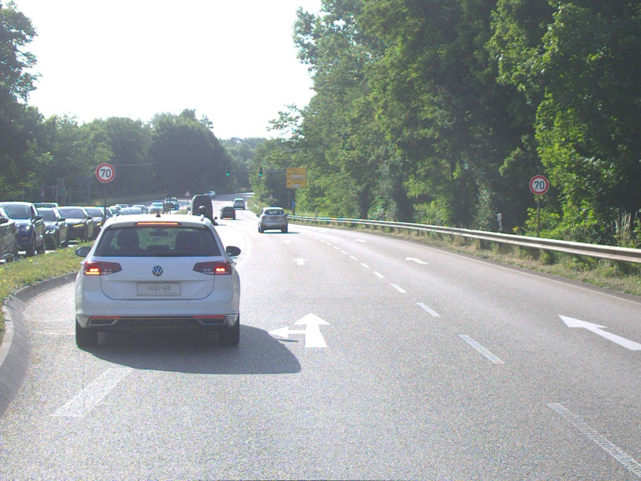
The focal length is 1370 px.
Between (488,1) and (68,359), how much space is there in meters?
41.2

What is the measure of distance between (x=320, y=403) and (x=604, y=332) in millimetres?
7264

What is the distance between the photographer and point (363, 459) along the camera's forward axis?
8.39m

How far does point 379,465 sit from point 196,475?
3.70ft

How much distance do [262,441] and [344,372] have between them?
397cm

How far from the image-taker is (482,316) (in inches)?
766

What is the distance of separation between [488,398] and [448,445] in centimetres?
219

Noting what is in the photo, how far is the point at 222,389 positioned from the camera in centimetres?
1136

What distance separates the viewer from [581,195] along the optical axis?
4448 cm

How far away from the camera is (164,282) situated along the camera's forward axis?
13.5 m

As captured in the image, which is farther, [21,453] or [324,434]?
[324,434]

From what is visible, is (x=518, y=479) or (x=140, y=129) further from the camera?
(x=140, y=129)

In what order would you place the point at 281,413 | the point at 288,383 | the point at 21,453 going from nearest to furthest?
the point at 21,453, the point at 281,413, the point at 288,383

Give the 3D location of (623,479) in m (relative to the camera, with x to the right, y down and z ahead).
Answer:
(1.72, 1.35, 7.85)

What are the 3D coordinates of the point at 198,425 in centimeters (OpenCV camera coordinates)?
(-85, 128, 955)

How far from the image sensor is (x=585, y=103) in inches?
1514

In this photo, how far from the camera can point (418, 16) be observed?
58.1 m

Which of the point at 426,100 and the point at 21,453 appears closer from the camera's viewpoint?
the point at 21,453

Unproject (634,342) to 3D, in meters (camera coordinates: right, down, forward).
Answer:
(3.60, 1.17, 15.82)

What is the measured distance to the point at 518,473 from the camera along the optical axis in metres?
8.05

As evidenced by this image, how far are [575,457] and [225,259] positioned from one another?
232 inches

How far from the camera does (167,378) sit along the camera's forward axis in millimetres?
12197

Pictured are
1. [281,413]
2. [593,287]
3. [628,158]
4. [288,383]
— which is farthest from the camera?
[628,158]
